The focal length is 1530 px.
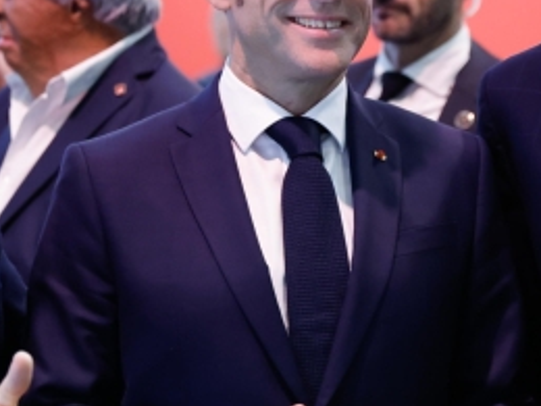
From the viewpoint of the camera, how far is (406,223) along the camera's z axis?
97.8 inches

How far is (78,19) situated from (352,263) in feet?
6.17

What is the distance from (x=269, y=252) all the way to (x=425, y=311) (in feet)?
0.87

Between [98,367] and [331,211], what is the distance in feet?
1.47

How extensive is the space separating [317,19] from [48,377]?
723 millimetres

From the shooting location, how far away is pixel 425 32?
165 inches

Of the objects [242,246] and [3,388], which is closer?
[3,388]

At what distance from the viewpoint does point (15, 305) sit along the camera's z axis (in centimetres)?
278

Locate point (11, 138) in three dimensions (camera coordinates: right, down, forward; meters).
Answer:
(-0.71, -0.18, 4.20)

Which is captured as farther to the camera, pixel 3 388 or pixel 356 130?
pixel 356 130

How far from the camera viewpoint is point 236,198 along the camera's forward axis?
96.9 inches

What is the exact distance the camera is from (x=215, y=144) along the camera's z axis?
2519mm

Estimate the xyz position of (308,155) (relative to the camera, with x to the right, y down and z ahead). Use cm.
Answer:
(6, -8, 250)

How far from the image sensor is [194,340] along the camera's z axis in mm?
2385

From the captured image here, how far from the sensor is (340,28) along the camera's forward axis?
251cm

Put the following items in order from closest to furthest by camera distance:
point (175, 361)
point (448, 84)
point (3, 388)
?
point (3, 388)
point (175, 361)
point (448, 84)

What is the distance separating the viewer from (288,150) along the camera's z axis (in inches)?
99.3

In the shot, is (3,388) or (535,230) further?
(535,230)

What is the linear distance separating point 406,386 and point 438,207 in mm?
303

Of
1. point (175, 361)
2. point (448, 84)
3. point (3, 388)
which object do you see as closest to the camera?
point (3, 388)

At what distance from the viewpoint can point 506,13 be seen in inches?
184

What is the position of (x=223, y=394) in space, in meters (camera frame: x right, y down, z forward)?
(-0.07, 0.30, 2.38)

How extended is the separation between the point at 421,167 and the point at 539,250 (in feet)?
0.81
